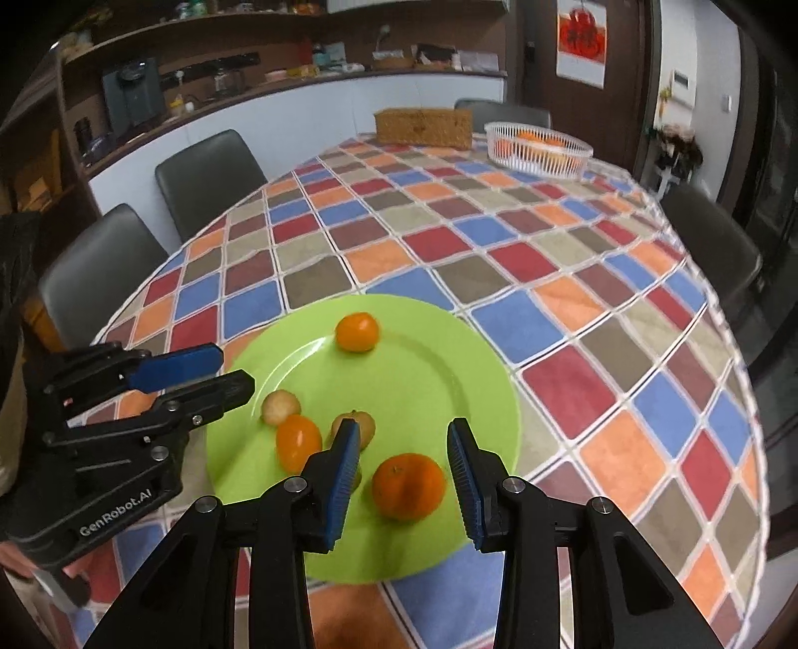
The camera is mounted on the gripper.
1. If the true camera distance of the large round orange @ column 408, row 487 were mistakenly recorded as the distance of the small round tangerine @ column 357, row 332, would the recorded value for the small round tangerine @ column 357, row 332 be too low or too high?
too low
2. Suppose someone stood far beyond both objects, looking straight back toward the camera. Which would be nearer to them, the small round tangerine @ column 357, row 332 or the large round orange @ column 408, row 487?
the small round tangerine
